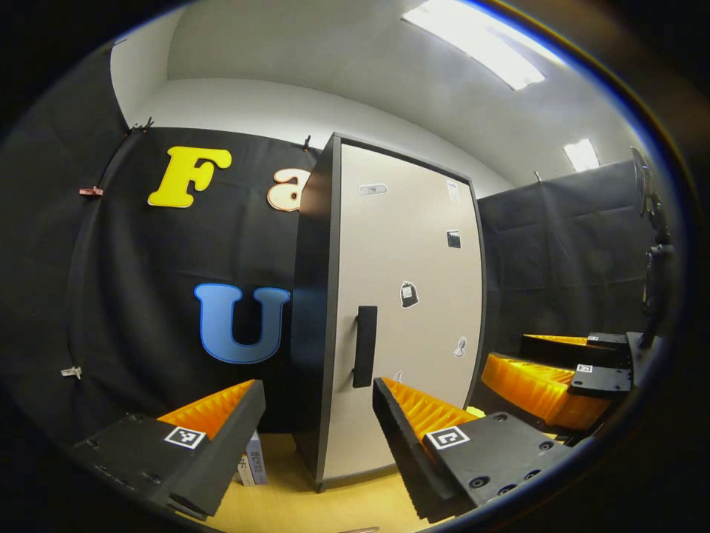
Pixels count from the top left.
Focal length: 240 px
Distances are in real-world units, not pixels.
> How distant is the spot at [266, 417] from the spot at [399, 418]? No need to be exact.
33 inches.
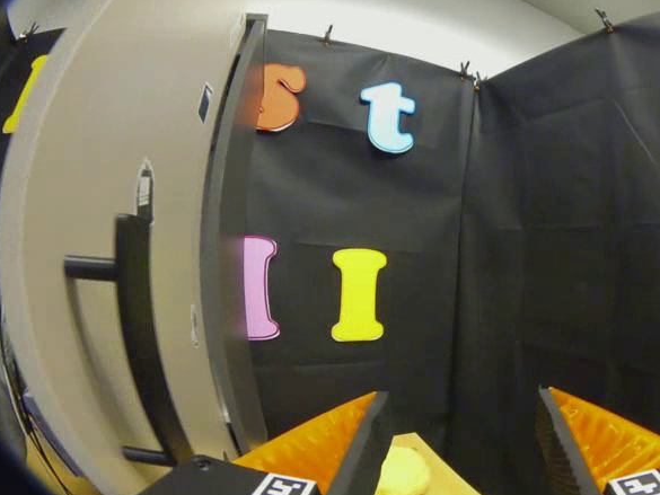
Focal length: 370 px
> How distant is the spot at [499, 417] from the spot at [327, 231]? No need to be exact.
31 inches.
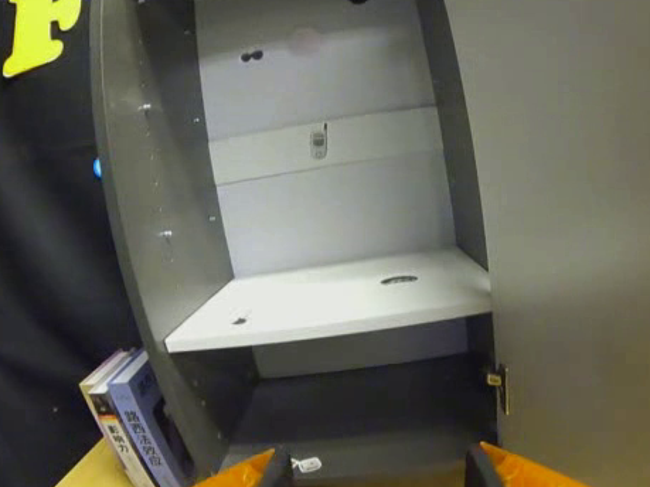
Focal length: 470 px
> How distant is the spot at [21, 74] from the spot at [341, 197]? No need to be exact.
33 inches.
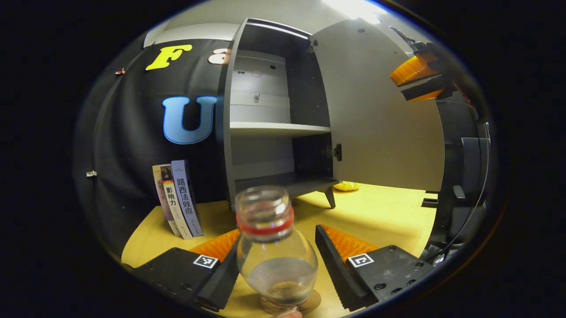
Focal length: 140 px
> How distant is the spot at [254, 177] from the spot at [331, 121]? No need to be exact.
16 inches.
